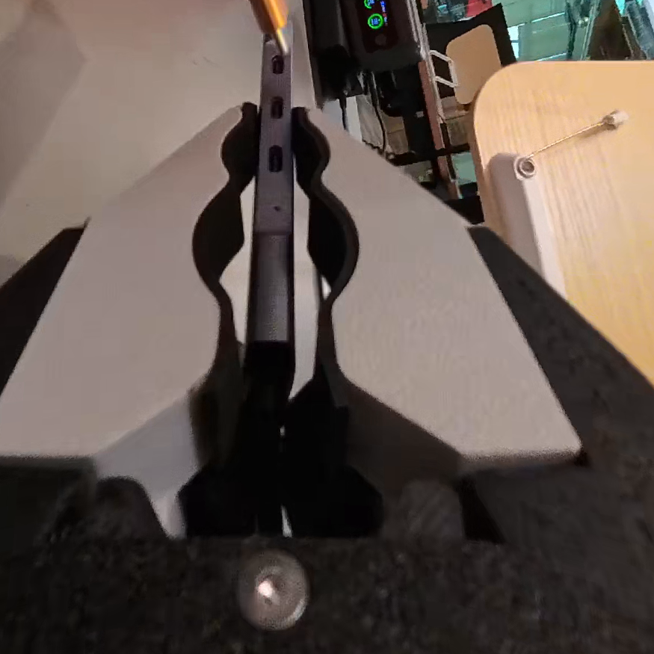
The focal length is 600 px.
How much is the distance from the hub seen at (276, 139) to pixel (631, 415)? Close to 8.4 cm.
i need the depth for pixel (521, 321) Estimated at 8.3 cm.
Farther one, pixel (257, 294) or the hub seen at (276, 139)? The hub seen at (276, 139) is farther.
